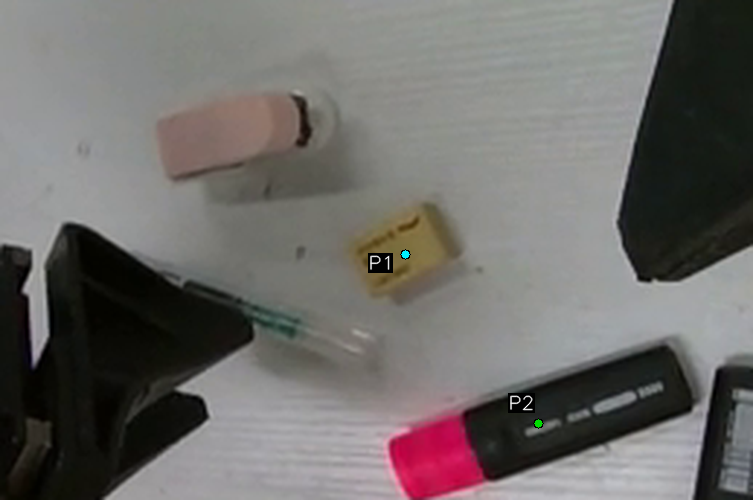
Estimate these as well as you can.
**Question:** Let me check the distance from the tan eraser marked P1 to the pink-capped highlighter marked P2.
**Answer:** 0.073 meters

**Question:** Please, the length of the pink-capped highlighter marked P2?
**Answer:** 0.106 meters

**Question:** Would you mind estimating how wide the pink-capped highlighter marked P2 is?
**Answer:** 0.026 meters

